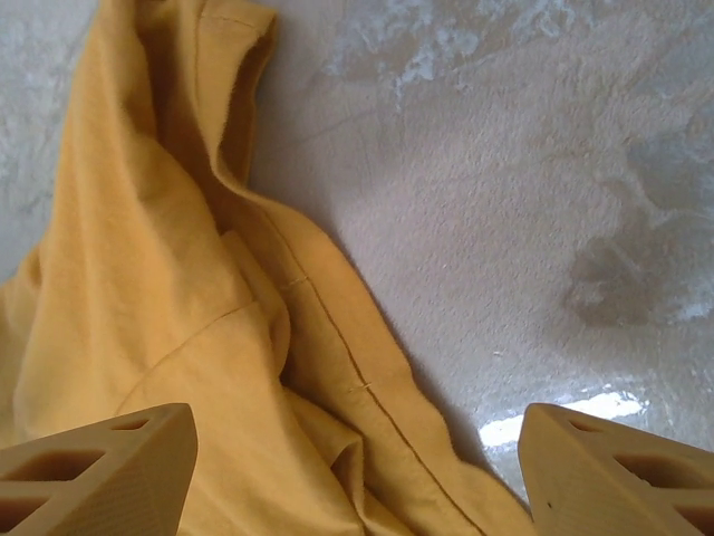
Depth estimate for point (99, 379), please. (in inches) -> Approx. 6.4 in.
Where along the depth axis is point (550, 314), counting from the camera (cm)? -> Approx. 10.7 cm.
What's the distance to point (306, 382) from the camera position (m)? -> Approx. 0.146 m.
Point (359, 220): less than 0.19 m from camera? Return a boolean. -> True
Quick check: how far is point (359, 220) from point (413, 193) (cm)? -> Approx. 1.8 cm.
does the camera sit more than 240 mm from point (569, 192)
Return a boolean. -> False
